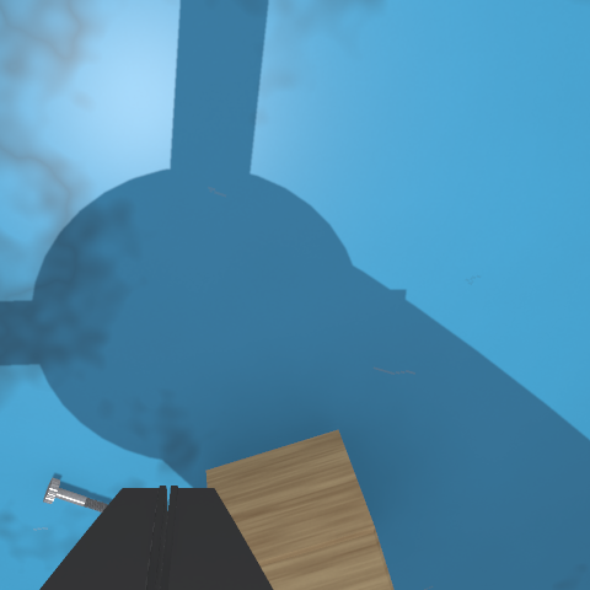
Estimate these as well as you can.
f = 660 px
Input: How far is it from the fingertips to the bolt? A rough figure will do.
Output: 9 centimetres
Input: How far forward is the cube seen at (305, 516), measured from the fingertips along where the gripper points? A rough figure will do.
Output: 4 centimetres
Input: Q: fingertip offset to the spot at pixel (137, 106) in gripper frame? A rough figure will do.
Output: left: 1 centimetre, up: 6 centimetres, forward: 7 centimetres
